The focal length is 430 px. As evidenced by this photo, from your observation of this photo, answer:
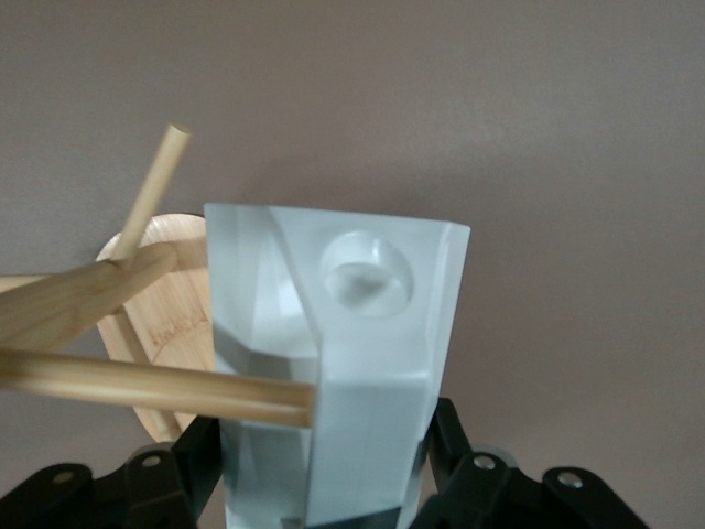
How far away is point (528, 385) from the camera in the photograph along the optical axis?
0.444 metres

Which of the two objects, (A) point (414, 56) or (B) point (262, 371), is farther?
(A) point (414, 56)

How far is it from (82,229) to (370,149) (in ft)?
0.790

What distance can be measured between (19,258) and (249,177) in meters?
0.183

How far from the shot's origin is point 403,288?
0.373ft

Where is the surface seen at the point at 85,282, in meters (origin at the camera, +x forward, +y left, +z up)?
(0.167, 0.107, -0.005)

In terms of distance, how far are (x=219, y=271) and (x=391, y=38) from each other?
0.320 meters

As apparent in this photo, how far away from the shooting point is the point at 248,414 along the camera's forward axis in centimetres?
9.6

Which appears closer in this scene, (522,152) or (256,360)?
(256,360)

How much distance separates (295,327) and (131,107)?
29.8 centimetres

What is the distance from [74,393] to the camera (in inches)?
3.78

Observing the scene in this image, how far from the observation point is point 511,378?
0.438 m

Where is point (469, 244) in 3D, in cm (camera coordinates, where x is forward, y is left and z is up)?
(40.6, -10.8, 2.4)

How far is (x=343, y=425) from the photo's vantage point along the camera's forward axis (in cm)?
10.2

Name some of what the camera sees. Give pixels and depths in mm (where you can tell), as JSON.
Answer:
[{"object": "rack", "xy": [132, 298]}, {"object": "cup", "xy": [342, 364], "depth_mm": 98}]

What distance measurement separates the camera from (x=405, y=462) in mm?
109

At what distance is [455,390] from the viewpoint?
42.4 cm

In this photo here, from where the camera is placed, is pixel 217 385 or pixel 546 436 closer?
pixel 217 385
